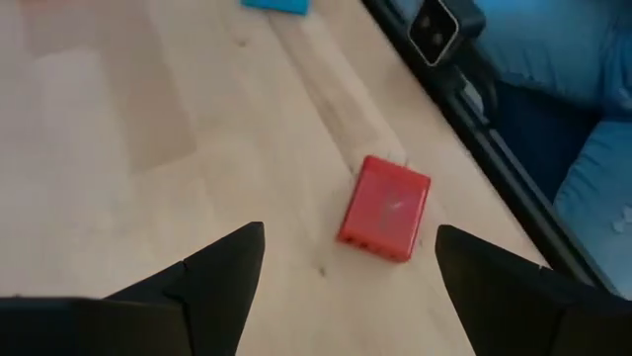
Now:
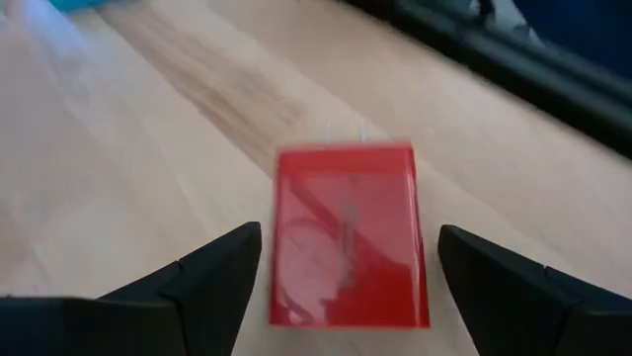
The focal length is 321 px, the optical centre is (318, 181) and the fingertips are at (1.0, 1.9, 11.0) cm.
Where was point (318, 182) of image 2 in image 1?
[381, 180]
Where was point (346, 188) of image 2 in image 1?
[393, 188]
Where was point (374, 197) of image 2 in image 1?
[405, 197]
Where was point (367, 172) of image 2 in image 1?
[406, 184]
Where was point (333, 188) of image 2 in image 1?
[387, 186]
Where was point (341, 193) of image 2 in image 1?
[390, 189]
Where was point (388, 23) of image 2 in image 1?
[437, 105]
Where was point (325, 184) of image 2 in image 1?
[384, 182]
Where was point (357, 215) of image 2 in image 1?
[394, 202]
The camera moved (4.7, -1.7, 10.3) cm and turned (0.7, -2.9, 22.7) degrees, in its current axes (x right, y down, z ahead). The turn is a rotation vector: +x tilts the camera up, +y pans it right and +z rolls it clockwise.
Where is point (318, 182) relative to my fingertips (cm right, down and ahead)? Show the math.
In image 1: (381, 180)
Lens distortion: small
Corrected for the turn = (381, 180) rotated by (-0.7, 2.9, -22.7) degrees = (393, 156)
Shift in x = 393 - 318 = 75 px
Pixels from centre = 393 - 318 = 75 px
Depth = (focal length × move right - pixels from centre × move ahead) / shift = (321 × 4.7 - 75 × 10.3) / 75 = (1508.7 - 772.5) / 75 = 736.2 / 75 = 9.8 cm
Right of the camera = (x - centre x) × depth / focal length = (318 - 318) × 9.8 / 321 = 0.0 cm
Down from the camera = (y - centre y) × depth / focal length = (182 - 181) × 9.8 / 321 = 0.0 cm
Offset = (right, down, depth) - fingertips = (0.0, 0.0, 9.8) - (1.0, 1.9, 11.0) = (-1.0, -1.9, -1.2) cm
If I closed now, would that point be between the fingertips? no
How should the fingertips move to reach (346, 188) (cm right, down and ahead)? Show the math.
In image 1: (393, 188)
Lens distortion: small
Corrected for the turn = (393, 188) rotated by (-0.7, 2.9, -22.7) degrees = (408, 159)
Shift in x = 408 - 346 = 62 px
Pixels from centre = 408 - 318 = 90 px
Depth = (focal length × move right - pixels from centre × move ahead) / shift = (321 × 4.7 - 90 × 10.3) / 62 = (1508.7 - 927) / 62 = 581.7 / 62 = 9.4 cm
Right of the camera = (x - centre x) × depth / focal length = (346 - 318) × 9.4 / 321 = 0.8 cm
Down from the camera = (y - centre y) × depth / focal length = (188 - 181) × 9.4 / 321 = 0.2 cm
Offset = (right, down, depth) - fingertips = (0.8, 0.2, 9.4) - (1.0, 1.9, 11.0) = (-0.2, -1.7, -1.6) cm
If I closed now, would that point be between the fingertips? no
